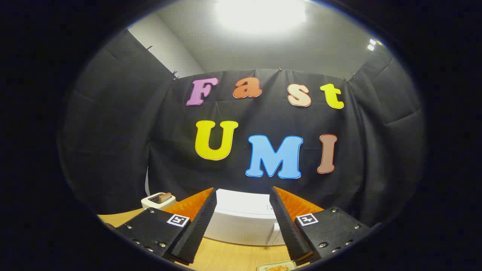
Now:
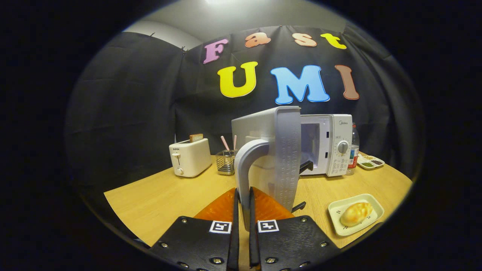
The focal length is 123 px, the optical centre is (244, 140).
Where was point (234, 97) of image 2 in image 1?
[206, 158]
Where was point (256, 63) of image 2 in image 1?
[236, 124]
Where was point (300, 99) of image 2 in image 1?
[270, 174]
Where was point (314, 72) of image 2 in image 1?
[294, 146]
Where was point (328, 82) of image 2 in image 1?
[305, 157]
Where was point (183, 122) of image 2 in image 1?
[156, 166]
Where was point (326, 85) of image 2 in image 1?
[302, 161]
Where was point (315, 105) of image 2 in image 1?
[283, 182]
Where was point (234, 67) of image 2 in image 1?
[213, 123]
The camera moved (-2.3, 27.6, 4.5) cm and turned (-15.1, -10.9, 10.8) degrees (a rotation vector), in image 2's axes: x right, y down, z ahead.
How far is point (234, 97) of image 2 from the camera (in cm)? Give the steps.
Match in image 1: (206, 158)
Lens distortion: too large to triangulate
Depth ≈ 76.7 cm
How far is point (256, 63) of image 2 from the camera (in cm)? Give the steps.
Match in image 1: (236, 124)
Lens distortion: too large to triangulate
Depth ≈ 69.3 cm
